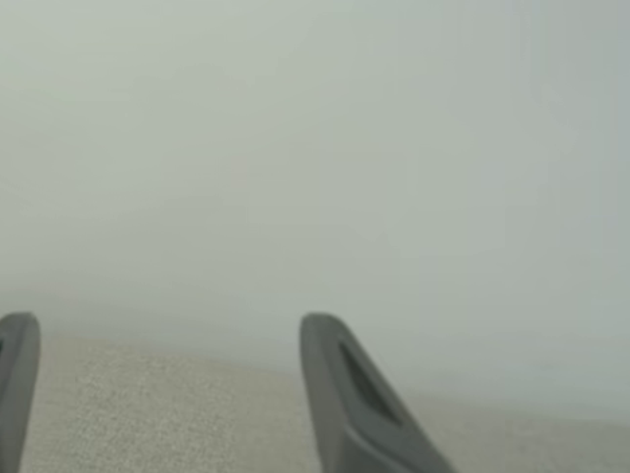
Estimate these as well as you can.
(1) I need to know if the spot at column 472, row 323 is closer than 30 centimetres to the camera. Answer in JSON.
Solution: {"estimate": false}
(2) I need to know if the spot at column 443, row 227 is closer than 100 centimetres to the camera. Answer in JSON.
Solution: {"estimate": true}
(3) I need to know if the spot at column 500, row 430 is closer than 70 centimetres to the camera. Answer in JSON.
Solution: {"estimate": true}
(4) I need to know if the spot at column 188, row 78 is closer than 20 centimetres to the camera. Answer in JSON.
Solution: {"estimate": false}
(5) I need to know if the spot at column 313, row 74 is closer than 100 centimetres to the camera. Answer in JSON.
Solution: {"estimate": true}
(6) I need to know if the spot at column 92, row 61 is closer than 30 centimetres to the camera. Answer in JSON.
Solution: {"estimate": false}
